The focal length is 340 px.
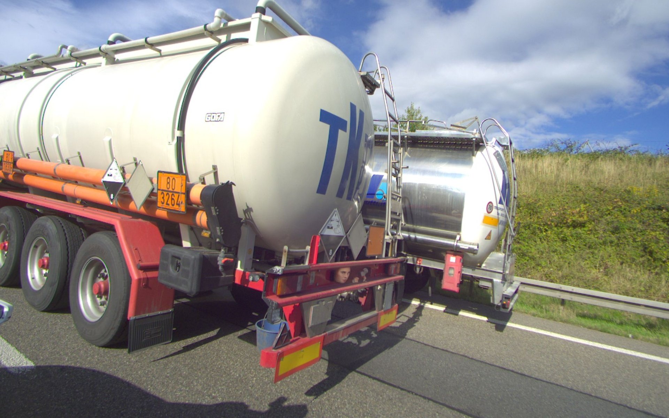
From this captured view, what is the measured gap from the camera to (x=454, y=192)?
570 cm

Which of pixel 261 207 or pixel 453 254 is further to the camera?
pixel 453 254

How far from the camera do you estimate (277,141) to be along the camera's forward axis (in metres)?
2.64

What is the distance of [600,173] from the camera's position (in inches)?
657

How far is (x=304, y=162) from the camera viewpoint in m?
2.77

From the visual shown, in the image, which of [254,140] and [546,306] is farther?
[546,306]

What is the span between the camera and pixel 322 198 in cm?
302

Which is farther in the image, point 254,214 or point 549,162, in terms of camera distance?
point 549,162

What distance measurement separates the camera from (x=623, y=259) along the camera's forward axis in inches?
429

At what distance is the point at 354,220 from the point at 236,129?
152cm

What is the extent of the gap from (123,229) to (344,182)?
2000 mm

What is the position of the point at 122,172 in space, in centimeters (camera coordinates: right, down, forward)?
(-195, -40, 315)

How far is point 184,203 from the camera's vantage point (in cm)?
277

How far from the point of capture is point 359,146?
3.21 meters

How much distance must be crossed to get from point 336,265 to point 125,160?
2.71 m

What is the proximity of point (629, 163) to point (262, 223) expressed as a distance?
63.5 ft

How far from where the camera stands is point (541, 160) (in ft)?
59.5

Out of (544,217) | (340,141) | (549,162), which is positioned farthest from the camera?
(549,162)

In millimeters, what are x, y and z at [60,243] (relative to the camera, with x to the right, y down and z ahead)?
(-3004, 260, 3744)

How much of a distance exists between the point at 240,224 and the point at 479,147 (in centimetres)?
485

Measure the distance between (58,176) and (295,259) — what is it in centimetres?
288

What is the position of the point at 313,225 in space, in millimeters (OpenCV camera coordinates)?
(-205, 59, 3070)

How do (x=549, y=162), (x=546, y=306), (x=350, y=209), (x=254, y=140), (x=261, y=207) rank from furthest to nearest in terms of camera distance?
(x=549, y=162) → (x=546, y=306) → (x=350, y=209) → (x=261, y=207) → (x=254, y=140)
